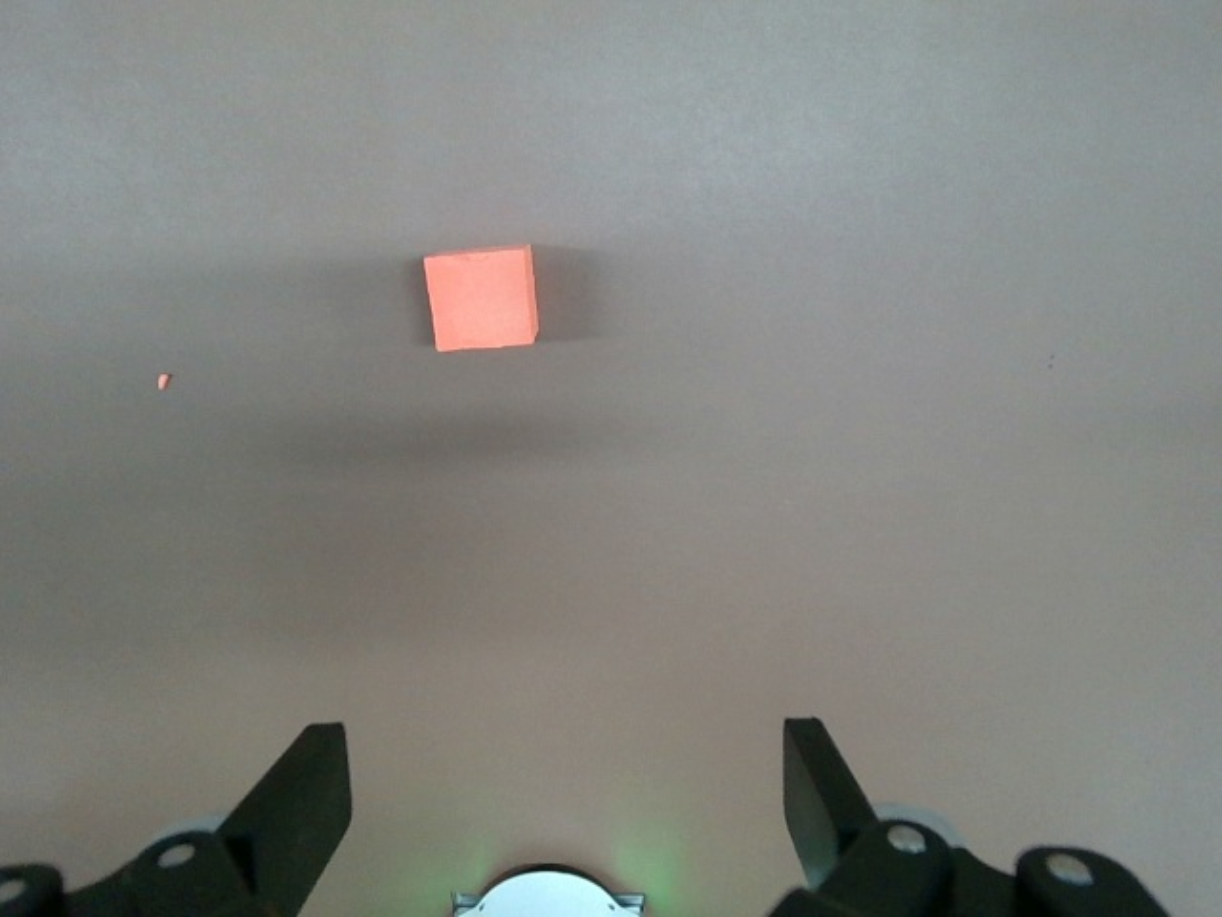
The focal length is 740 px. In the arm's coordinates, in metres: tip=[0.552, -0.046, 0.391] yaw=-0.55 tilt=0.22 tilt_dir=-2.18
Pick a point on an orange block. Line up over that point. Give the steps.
Orange block: at (482, 287)
Where the gripper would land: (602, 362)
Gap right in the image: about -0.074 m
Gap up in the image: about 0.061 m
Image right, in the arm's axes = (cos(yaw), sin(yaw)) = (cos(-0.55), sin(-0.55)) = (0.853, -0.523)
Image up, in the arm's axes = (-sin(yaw), cos(yaw)) = (0.523, 0.853)
Move = gap right * image right + gap up * image up = -0.074 * (0.853, -0.523) + 0.061 * (0.523, 0.853) = (-0.031, 0.091) m
Target = tip + move = (0.552, -0.046) + (-0.031, 0.091) = (0.521, 0.045) m
Distance to move = sqrt((-0.031)^2 + 0.091^2) = 0.096 m
Lined up before the move (within 0.02 m)? 0.096 >= 0.02, so no
